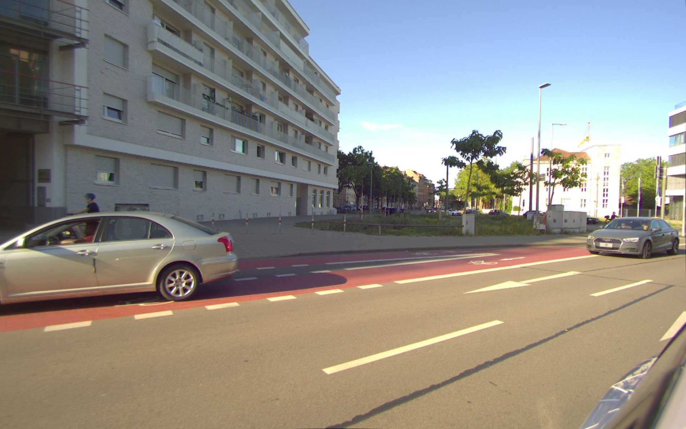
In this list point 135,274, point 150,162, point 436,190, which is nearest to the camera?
point 135,274

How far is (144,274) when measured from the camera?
18.8ft

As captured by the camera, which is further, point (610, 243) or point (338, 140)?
point (338, 140)

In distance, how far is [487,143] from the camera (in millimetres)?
20988

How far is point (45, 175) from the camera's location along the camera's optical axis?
16268 millimetres

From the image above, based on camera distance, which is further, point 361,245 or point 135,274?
point 361,245

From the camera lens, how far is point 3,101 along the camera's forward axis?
13.8m

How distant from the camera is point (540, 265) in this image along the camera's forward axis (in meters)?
10.2

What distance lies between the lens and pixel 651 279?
320 inches

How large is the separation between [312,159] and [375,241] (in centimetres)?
2982

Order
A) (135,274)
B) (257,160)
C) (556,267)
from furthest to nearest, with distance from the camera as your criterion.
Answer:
1. (257,160)
2. (556,267)
3. (135,274)

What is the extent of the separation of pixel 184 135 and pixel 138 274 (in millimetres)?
19257

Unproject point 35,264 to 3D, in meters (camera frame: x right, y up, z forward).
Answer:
(-4.42, -0.75, 5.18)

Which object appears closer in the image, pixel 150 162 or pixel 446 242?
pixel 446 242

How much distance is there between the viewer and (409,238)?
1643 cm

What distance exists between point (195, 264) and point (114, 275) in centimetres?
118

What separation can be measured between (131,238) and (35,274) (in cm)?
129

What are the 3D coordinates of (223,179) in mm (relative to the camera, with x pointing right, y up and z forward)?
(-8934, 2331, 27633)

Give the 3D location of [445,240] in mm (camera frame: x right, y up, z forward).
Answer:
(4861, -1313, 16089)

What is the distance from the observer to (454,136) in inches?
816

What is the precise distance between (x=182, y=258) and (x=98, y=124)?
15.2 metres

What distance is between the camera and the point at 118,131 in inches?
719

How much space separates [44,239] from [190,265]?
240cm
